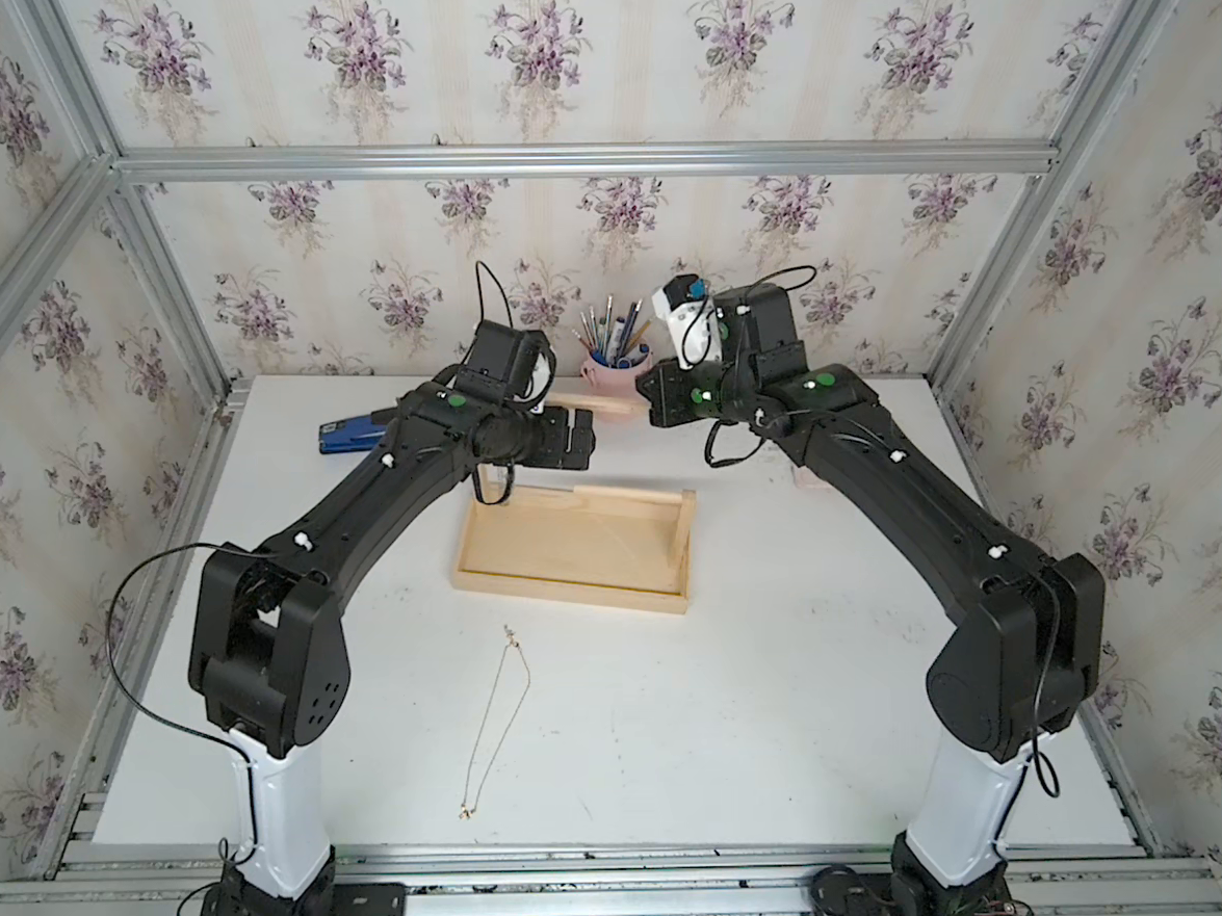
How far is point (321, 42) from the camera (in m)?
0.879
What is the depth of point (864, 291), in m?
1.162
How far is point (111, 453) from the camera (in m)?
0.981
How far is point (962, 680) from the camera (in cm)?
50.9
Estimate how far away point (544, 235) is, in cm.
108.1
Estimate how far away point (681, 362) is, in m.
0.751
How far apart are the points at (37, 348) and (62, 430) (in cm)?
10.6
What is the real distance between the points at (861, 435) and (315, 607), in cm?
41.1
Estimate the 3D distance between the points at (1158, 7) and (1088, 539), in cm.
60.7
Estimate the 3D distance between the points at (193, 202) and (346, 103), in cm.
26.0
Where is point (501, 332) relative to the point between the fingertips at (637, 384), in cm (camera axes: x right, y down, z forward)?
-14.0, -3.2, -16.6
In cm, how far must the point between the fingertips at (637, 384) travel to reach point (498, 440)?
25.0
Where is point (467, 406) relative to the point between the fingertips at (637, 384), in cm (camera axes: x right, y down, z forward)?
-16.6, 3.8, -21.3
